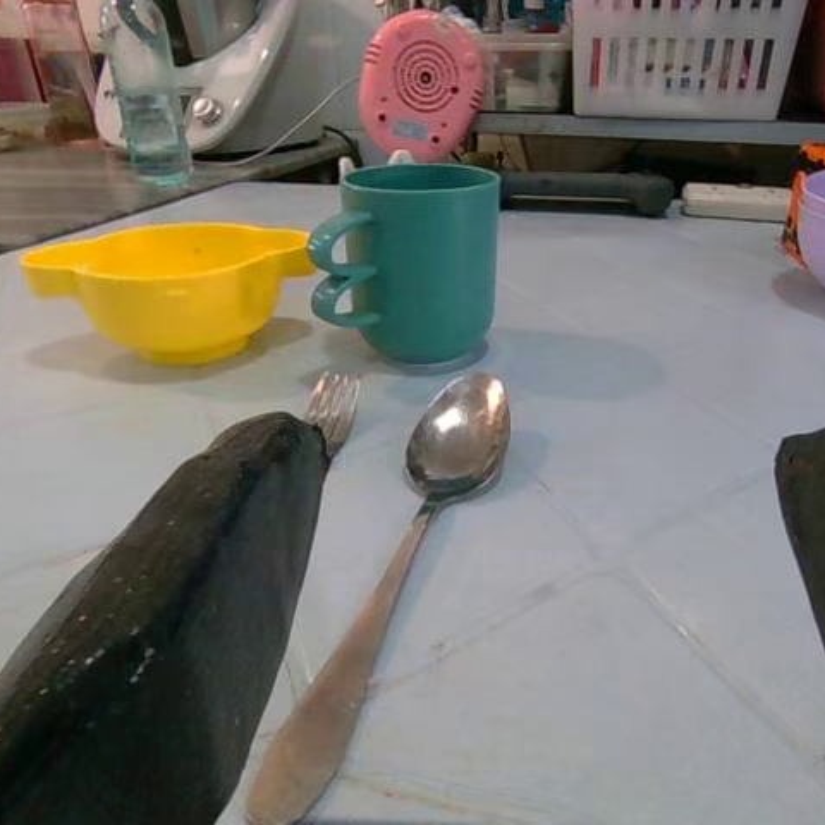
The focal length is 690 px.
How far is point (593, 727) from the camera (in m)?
0.170
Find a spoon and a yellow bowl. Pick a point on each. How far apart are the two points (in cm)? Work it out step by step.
Spoon: pixel (458, 446), depth ≈ 25.4 cm
Yellow bowl: pixel (179, 293), depth ≈ 32.6 cm
Difference in the image plane ≈ 15.0 cm
Depth difference = 32.6 - 25.4 = 7.2 cm
Straight-line distance = sqrt(difference in the image plane^2 + depth difference^2) = sqrt(15.0^2 + 7.2^2) = 16.6 cm
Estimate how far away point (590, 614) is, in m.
0.205
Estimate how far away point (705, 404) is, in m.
0.325
